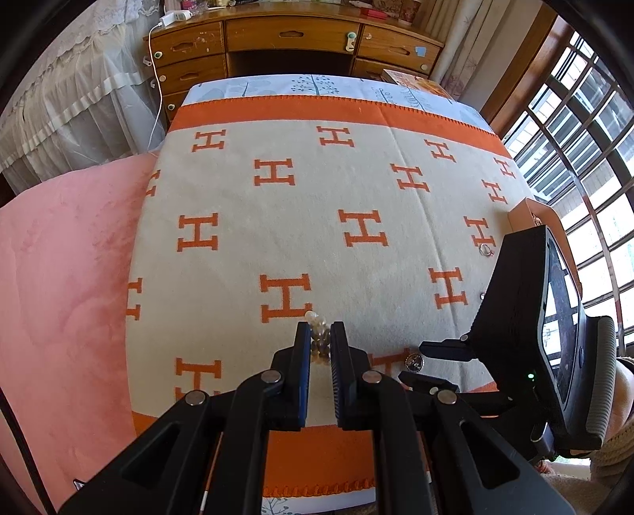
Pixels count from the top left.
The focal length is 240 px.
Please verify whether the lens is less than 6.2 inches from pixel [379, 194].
no
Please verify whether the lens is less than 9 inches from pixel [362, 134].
no
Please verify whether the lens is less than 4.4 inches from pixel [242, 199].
no
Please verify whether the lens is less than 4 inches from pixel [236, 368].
no
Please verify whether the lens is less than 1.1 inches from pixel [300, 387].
no
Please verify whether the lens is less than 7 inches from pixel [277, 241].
no
